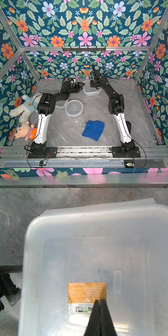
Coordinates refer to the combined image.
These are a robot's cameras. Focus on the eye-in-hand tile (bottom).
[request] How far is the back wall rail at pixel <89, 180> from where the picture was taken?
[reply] 0.201 m.
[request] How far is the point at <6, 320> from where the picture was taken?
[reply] 0.239 m.
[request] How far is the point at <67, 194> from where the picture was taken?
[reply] 0.210 m.
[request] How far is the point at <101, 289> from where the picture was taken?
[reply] 0.092 m.
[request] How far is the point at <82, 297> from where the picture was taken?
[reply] 0.095 m.
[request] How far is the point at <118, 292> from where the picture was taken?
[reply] 0.161 m.
